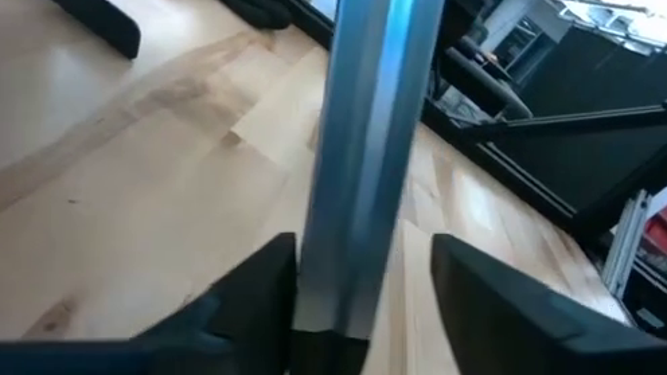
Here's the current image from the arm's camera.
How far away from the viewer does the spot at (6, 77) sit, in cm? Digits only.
17.4
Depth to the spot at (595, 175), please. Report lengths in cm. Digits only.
63.6
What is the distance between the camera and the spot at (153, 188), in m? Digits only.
0.181
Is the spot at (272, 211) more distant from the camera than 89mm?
Yes
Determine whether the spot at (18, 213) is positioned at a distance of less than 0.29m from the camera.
Yes
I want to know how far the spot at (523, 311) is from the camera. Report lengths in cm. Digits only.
6.7
